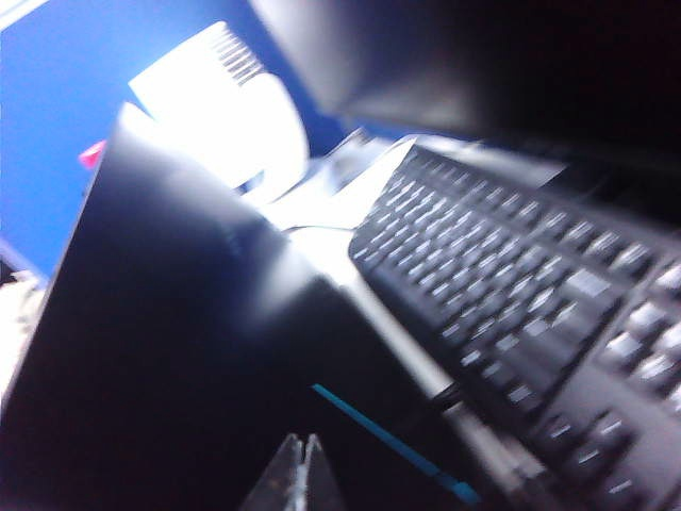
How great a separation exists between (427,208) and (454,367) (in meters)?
0.156

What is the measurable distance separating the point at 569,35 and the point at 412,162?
29.7 centimetres

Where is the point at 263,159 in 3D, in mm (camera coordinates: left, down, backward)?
(113, -129, -658)

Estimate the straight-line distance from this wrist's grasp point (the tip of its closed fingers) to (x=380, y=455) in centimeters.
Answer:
21.8

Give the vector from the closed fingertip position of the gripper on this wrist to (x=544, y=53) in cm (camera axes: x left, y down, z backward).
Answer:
(-9.3, -12.2, -11.0)

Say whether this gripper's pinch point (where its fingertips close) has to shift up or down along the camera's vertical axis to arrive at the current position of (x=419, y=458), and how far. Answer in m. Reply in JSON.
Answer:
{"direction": "down", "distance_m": 0.083}

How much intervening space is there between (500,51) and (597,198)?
132 millimetres

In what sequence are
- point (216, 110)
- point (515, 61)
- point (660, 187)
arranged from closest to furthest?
point (515, 61) → point (660, 187) → point (216, 110)

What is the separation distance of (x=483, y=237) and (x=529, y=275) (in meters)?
0.055

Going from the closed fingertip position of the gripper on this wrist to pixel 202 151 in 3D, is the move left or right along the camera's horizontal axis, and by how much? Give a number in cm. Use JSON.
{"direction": "left", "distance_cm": 18.0}

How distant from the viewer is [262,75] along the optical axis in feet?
2.046

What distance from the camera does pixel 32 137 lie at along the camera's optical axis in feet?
2.244

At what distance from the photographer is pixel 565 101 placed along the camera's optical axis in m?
0.217

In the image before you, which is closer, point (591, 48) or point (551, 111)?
point (591, 48)

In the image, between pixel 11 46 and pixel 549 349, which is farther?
pixel 11 46

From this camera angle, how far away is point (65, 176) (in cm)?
72.3

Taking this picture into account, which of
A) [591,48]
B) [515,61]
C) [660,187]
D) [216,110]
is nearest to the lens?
[591,48]

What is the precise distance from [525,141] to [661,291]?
0.104 meters

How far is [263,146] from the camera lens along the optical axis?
647mm

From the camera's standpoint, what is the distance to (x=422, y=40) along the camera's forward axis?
272 millimetres

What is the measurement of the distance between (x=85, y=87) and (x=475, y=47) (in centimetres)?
62.4

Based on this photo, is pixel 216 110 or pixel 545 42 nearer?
pixel 545 42

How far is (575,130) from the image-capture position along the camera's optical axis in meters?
0.225

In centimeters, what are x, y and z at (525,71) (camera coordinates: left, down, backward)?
(-8.2, -8.4, -22.3)

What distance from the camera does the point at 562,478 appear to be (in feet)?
0.816

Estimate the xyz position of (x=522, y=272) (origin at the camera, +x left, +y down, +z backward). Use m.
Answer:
(-0.117, 0.012, -0.323)

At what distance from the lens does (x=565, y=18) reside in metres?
0.185
